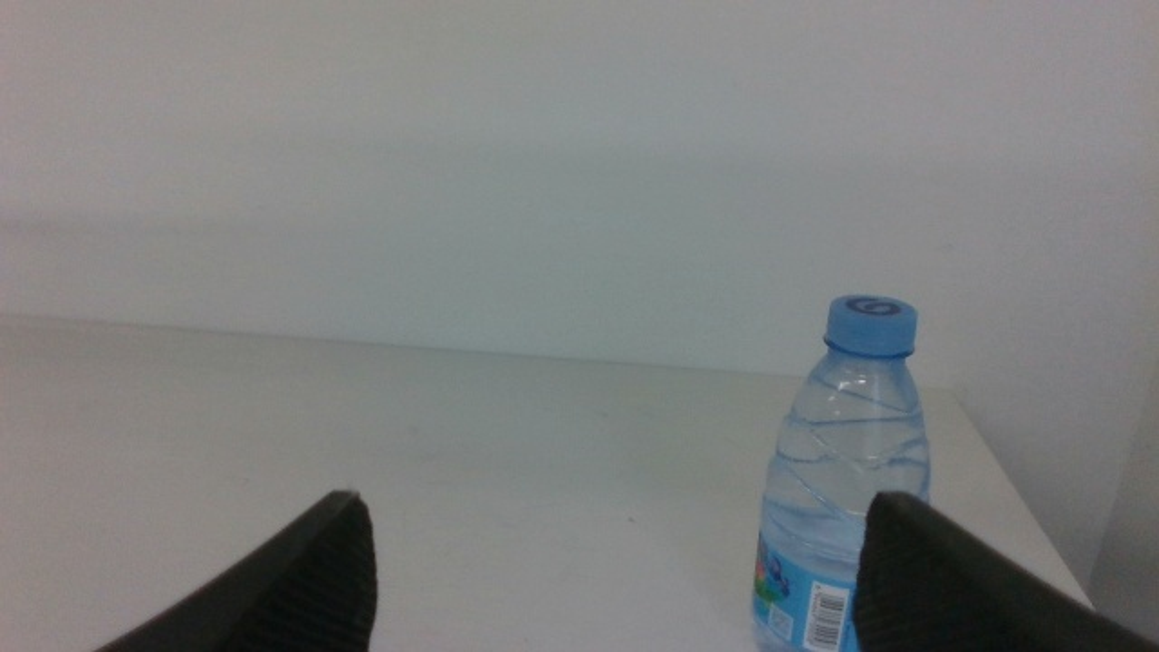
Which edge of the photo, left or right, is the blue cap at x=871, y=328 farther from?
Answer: Left.
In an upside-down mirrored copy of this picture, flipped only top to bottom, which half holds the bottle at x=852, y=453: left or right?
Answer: Right.
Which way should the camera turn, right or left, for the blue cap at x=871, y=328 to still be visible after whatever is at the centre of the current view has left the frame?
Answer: Right.
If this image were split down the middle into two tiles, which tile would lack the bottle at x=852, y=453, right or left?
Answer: Left.
